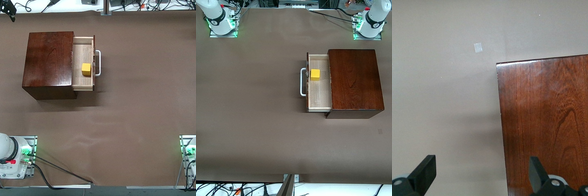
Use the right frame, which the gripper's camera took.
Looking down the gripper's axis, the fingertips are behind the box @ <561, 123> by 0.190 m.
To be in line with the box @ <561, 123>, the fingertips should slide 0.163 m right.
